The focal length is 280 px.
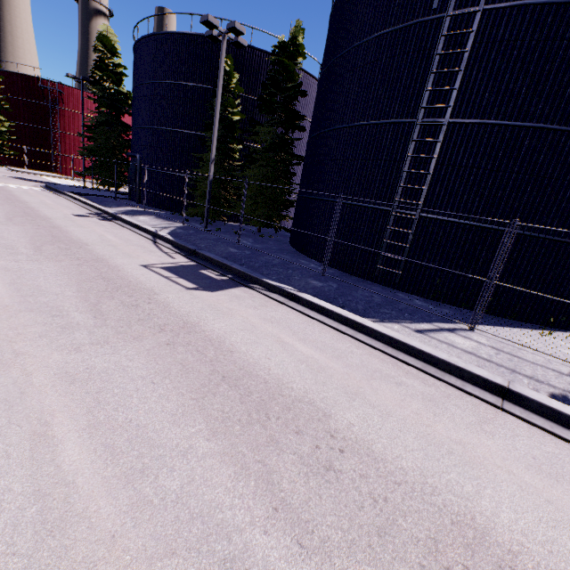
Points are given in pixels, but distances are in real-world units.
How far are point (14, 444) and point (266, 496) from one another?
2508 millimetres

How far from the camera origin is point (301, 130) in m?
18.8

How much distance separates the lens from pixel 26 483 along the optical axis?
2479 millimetres

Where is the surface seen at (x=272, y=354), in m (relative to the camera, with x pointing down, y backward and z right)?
(1.28, -5.21, -0.24)

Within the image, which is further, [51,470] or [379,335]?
[379,335]

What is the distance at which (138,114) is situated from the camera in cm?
2327

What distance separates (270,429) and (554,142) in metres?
11.5

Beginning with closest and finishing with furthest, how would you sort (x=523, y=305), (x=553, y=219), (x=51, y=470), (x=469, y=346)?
(x=51, y=470) → (x=469, y=346) → (x=553, y=219) → (x=523, y=305)

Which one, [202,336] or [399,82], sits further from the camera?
[399,82]

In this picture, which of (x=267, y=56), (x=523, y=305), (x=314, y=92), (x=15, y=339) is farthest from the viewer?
(x=314, y=92)

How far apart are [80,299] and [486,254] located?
1189 centimetres

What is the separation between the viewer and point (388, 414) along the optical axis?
13.8 ft

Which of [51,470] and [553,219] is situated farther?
[553,219]

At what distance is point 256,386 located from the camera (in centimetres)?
429

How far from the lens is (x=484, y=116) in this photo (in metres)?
9.06

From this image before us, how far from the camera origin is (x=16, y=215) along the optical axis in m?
12.2

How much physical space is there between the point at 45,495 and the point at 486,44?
1389 centimetres

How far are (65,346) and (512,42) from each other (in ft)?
44.8

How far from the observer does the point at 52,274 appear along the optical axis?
691 cm

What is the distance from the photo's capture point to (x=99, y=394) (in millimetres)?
3574

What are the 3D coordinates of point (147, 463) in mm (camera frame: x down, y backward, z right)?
(1779, -2840, -1371)

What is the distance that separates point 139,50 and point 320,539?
30651 millimetres

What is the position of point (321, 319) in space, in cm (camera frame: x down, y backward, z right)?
(85, -710, 92)
